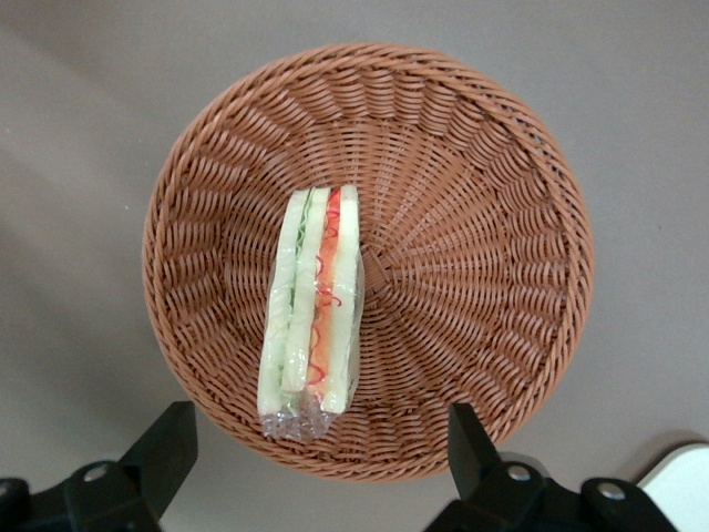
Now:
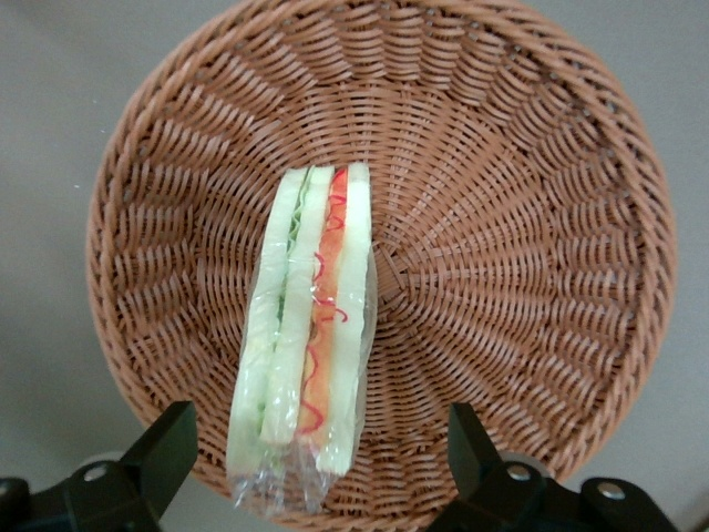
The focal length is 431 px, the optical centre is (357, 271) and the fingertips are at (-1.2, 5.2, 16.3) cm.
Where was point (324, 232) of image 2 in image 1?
[323, 239]
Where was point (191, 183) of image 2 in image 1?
[218, 203]
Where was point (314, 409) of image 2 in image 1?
[318, 368]
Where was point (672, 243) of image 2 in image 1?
[589, 240]
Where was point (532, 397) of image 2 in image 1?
[494, 365]
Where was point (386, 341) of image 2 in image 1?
[376, 324]
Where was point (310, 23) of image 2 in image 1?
[308, 83]
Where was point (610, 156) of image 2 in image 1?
[539, 175]
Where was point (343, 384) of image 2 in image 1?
[339, 349]
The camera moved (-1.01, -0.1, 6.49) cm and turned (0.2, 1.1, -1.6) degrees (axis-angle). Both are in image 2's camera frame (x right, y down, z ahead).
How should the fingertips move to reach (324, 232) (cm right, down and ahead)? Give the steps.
Same point in image 1: (323, 239)
Lens distortion: small
Corrected for the turn = (323, 239) rotated by (-0.2, -1.1, 1.6) degrees = (316, 239)
Shift in x = 316 − 324 = -8 px, too small to triangulate
Estimated depth ≈ 20.1 cm
Right of the camera = (x − centre x) × depth / focal length = (324 − 357) × 20.1 / 431 = -1.5 cm
Down from the camera = (y − centre y) × depth / focal length = (232 − 271) × 20.1 / 431 = -1.8 cm
From the fingertips = (right, down, depth) − fingertips = (-1.5, -1.8, 20.1) − (-1.2, 5.2, 16.3) = (-0.3, -7.0, 3.8) cm
Would closing now pinch that exact spot? no
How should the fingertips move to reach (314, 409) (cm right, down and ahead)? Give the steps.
Same point in image 1: (318, 368)
Lens distortion: small
Corrected for the turn = (318, 368) rotated by (-0.2, -1.1, 1.6) degrees = (307, 369)
Shift in y = 369 − 409 = -40 px
Pixels from centre = 369 − 271 = 98 px
Depth = (focal length × move down − pixels from centre × move ahead) / shift = (431 × (-0.1) − 98 × 6.49) / (-40) = (-43.1 − 636.02) / (-40) = -679.12 / (-40) = 17.0 cm
Right of the camera = (x − centre x) × depth / focal length = (314 − 357) × 17.0 / 431 = -1.7 cm
Down from the camera = (y − centre y) × depth / focal length = (409 − 271) × 17.0 / 431 = 5.4 cm
From the fingertips = (right, down, depth) − fingertips = (-1.7, 5.4, 17.0) − (-1.2, 5.2, 16.3) = (-0.5, 0.2, 0.7) cm
Would closing now pinch that exact spot? maybe
